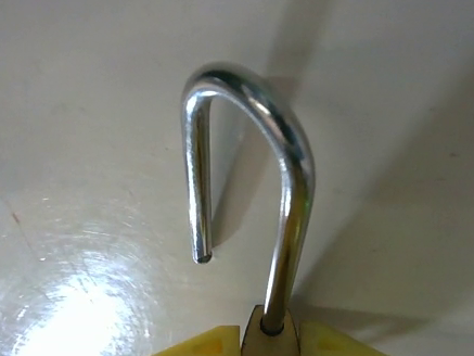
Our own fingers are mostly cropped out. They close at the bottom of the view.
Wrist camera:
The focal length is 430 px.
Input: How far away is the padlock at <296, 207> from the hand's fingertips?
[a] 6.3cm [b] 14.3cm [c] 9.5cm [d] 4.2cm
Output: d
